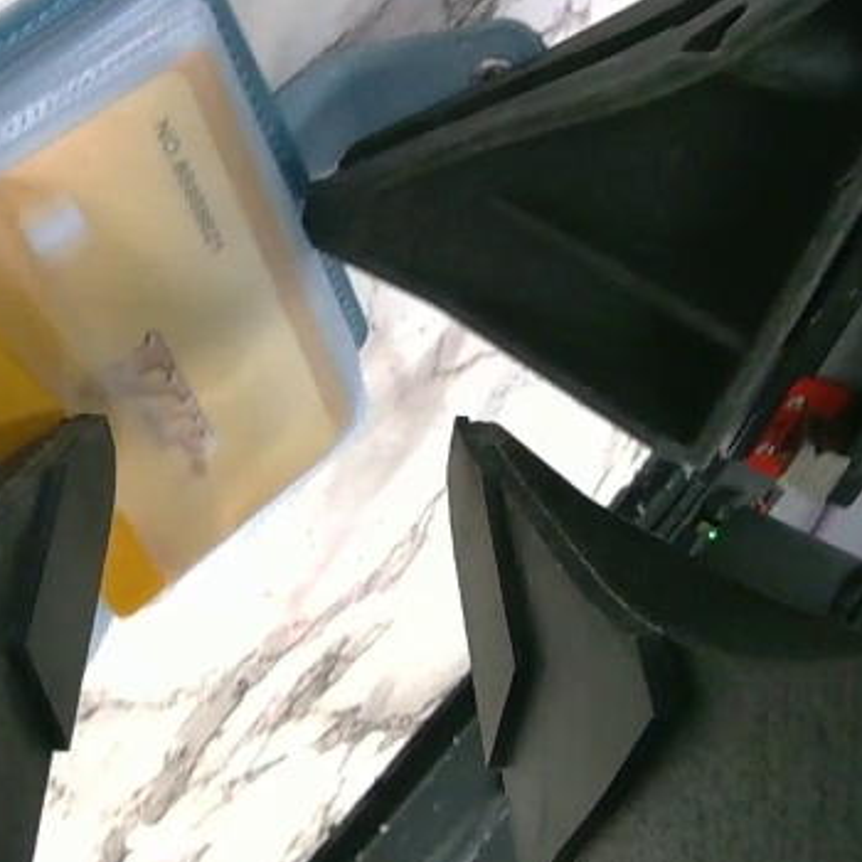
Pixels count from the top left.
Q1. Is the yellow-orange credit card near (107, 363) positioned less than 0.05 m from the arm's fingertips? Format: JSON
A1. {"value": true}

